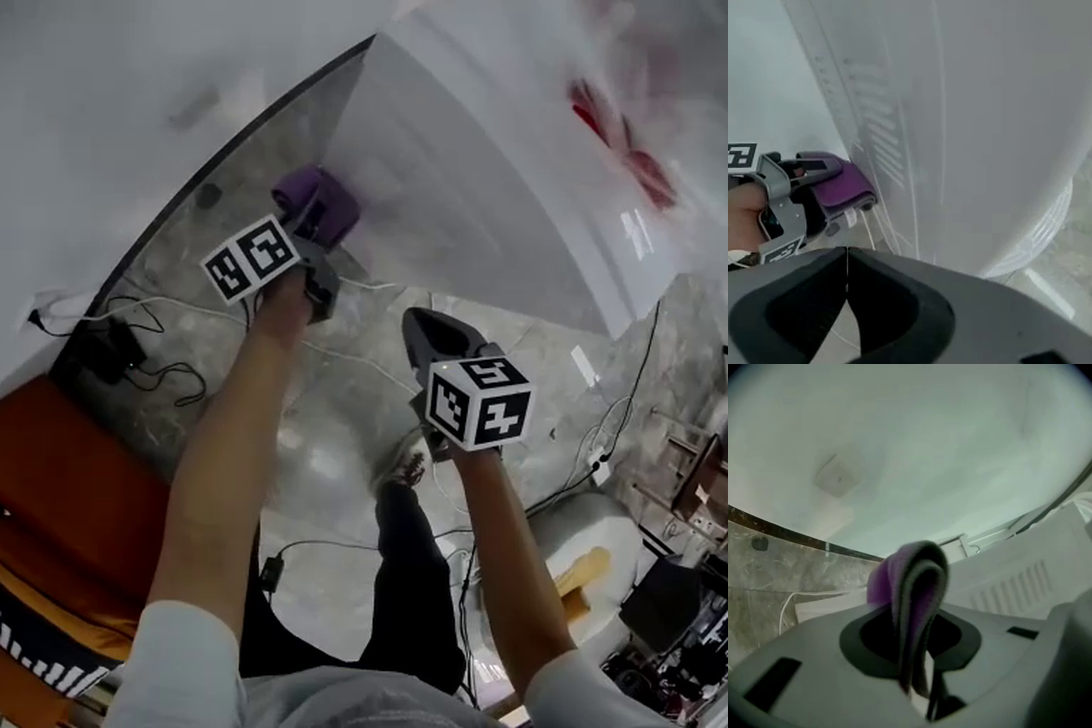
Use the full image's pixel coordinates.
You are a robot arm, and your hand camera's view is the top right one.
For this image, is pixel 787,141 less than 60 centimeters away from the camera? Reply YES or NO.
YES
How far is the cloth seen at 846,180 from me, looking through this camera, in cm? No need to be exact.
The depth is 26 centimeters.
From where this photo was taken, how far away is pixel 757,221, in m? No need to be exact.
Roughly 0.15 meters from the viewpoint.
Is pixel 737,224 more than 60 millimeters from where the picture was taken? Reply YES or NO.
YES
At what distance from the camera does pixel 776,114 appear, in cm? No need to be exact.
About 37 centimeters from the camera.
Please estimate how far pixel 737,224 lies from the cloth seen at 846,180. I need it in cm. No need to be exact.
About 16 centimeters, straight-line.
